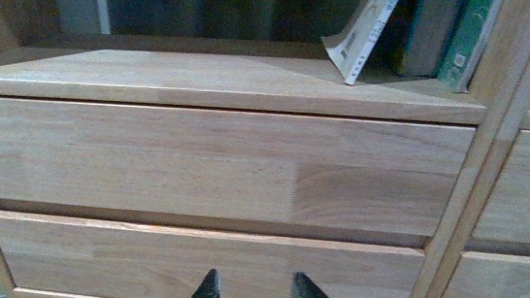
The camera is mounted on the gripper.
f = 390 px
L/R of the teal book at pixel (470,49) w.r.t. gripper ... right
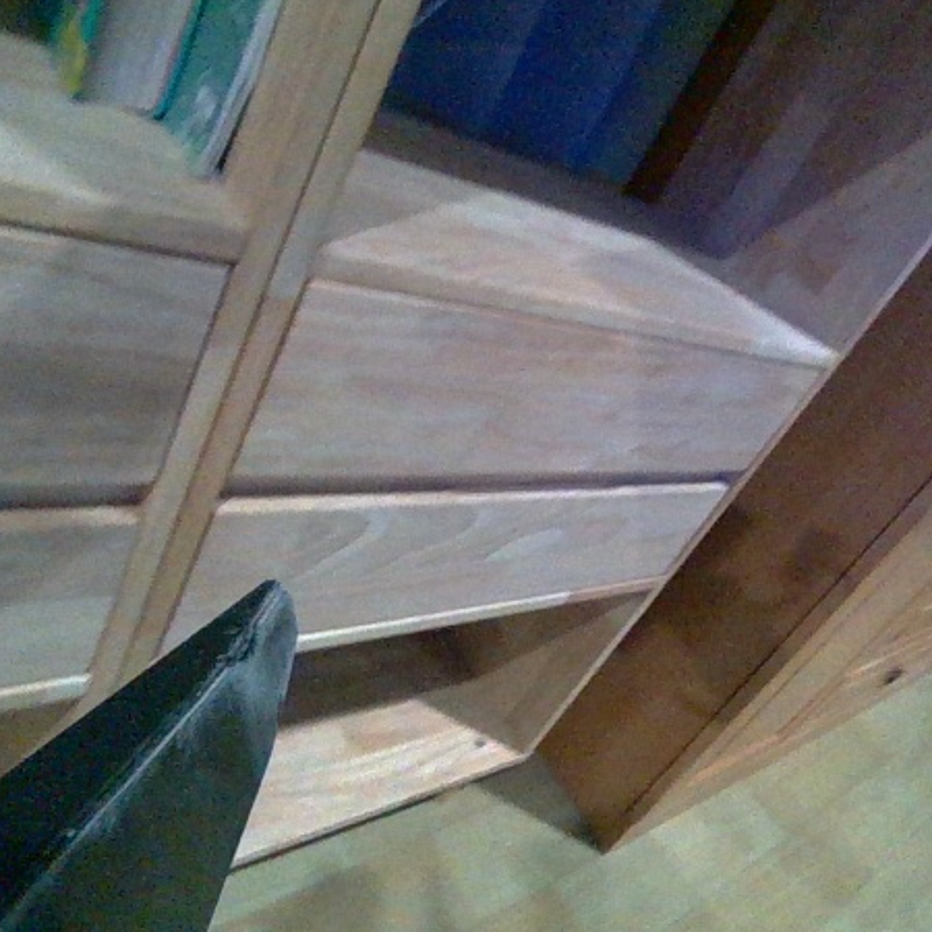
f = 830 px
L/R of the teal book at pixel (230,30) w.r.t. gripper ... left
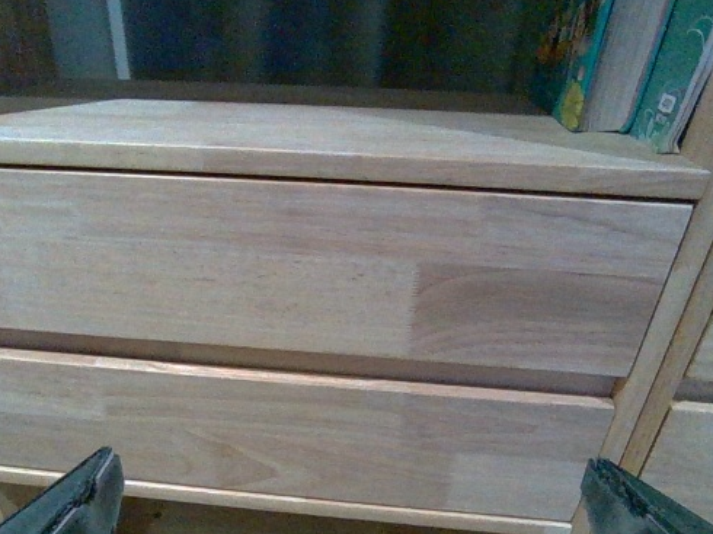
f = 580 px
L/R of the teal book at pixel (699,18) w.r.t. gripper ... right
